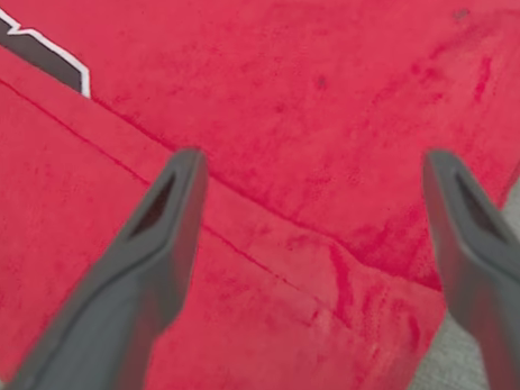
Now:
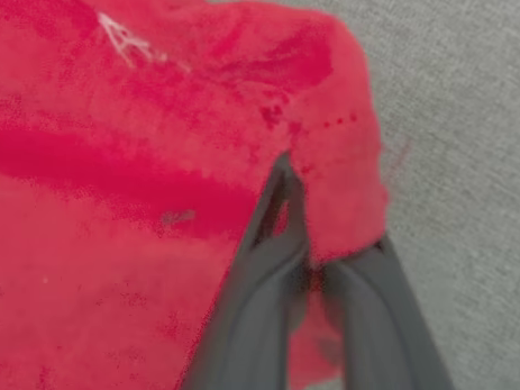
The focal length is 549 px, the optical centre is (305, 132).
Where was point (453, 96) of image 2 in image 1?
out of view
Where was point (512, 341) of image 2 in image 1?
out of view
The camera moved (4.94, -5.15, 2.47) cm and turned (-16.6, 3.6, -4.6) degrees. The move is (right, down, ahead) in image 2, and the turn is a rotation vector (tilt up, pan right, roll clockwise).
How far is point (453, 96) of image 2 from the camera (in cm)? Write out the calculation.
In image 1: out of view, so can't triangulate
Depth ≈ 17.9 cm
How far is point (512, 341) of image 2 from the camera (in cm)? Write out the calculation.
In image 1: out of view, so can't triangulate
Depth ≈ 17.0 cm
